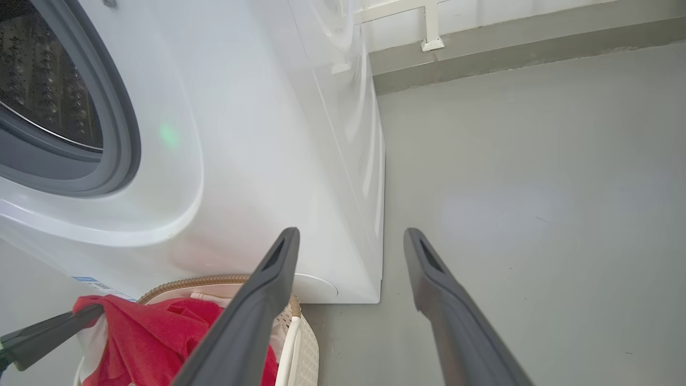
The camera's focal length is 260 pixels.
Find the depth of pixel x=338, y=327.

16.0 inches.

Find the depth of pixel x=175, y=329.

11.2 inches.

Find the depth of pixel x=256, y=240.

11.8 inches.

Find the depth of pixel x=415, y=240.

3.6 inches.

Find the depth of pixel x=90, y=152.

13.7 inches.

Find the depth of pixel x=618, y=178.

17.1 inches.

